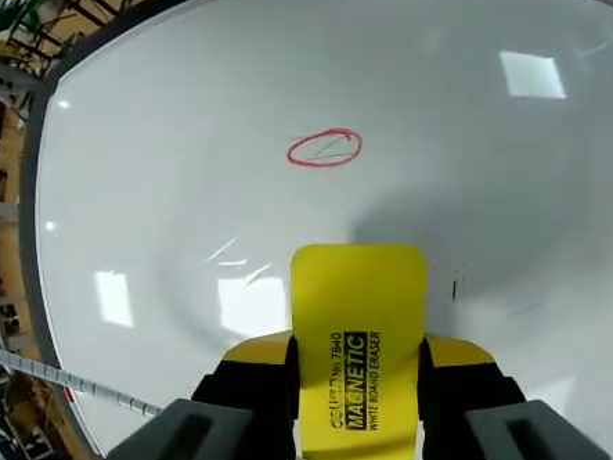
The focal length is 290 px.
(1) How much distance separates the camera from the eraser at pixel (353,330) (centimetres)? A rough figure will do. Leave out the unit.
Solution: 9
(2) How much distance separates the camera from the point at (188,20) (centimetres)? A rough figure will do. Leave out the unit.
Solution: 19
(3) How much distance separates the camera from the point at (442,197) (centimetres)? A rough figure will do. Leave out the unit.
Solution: 14
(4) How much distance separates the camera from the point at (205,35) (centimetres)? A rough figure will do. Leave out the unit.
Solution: 18
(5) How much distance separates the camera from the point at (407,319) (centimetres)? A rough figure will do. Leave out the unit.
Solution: 9
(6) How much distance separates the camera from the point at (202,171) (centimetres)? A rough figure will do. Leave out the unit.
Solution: 18
